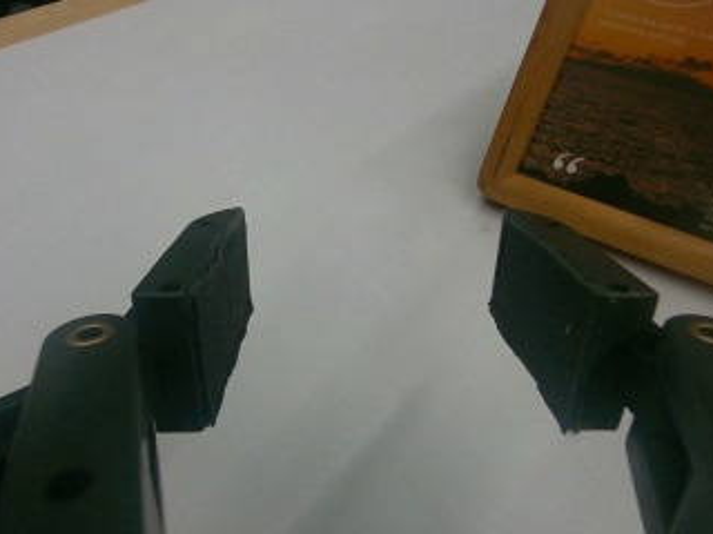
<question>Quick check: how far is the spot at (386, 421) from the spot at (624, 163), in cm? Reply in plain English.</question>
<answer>Measured point to point, the spot at (386, 421) and the spot at (624, 163) are 13.5 cm apart.</answer>
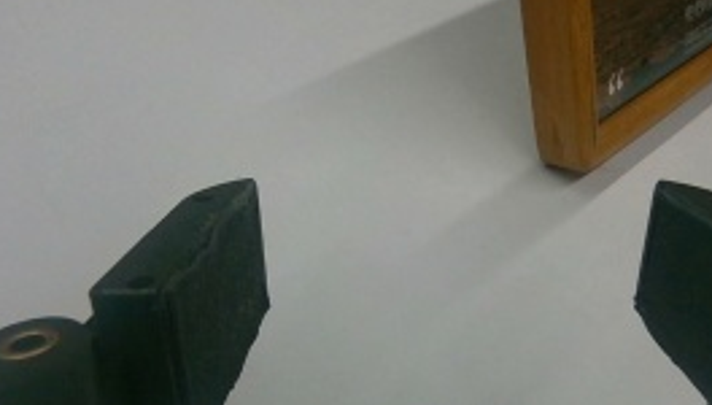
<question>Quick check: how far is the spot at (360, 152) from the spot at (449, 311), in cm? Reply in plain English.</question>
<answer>Measured point to point, the spot at (360, 152) and the spot at (449, 311) are 7.6 cm apart.</answer>
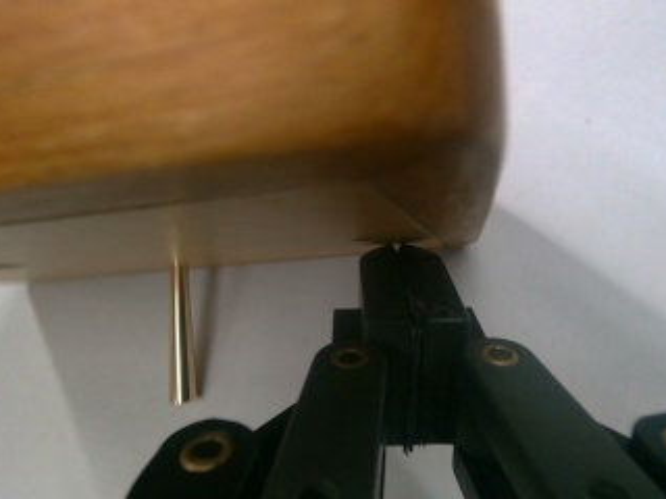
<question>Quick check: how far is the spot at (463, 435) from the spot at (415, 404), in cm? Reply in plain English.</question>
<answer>Measured point to point, the spot at (463, 435) and the spot at (415, 404) are 0.9 cm apart.</answer>
